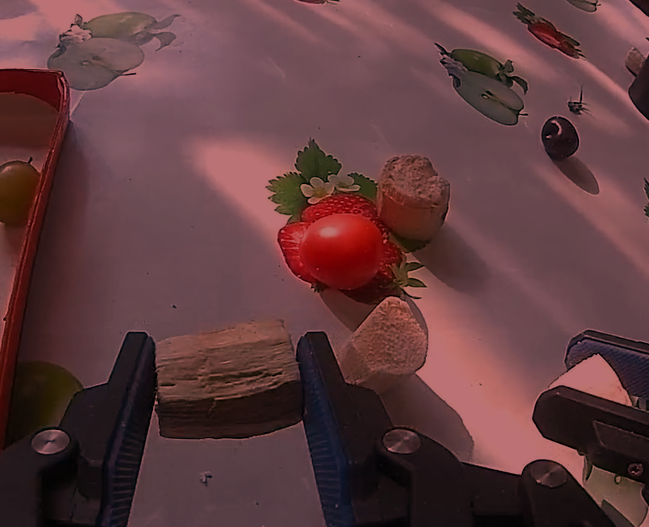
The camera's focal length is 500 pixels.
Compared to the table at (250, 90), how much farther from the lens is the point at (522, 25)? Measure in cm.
roughly 15.6cm
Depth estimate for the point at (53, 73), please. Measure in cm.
roughly 20.8cm
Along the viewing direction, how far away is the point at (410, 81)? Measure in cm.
roughly 32.0cm
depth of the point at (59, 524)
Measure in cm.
roughly 6.3cm
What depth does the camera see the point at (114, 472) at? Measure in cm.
roughly 7.4cm
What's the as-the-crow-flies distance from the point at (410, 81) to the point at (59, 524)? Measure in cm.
roughly 32.0cm
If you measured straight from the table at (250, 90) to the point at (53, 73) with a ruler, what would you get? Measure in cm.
roughly 11.4cm
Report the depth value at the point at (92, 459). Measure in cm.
roughly 7.3cm
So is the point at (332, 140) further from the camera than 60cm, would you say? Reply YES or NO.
NO
